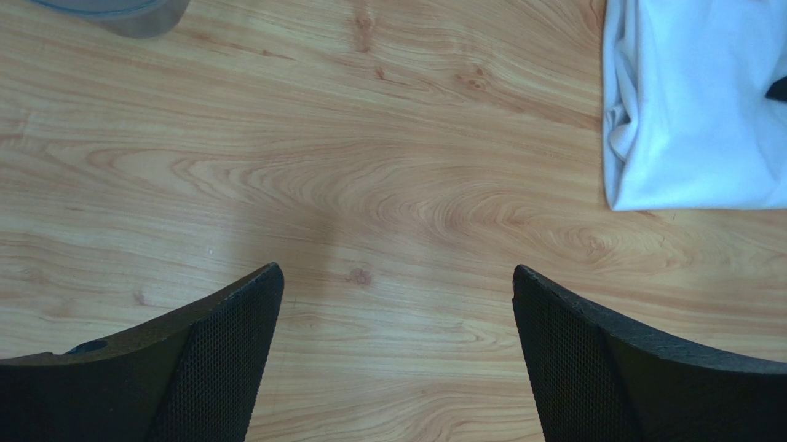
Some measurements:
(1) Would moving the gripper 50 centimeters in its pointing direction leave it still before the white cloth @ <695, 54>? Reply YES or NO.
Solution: NO
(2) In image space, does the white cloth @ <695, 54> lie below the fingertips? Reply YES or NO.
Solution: NO
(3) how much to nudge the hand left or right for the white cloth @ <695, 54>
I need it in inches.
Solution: right 10.2
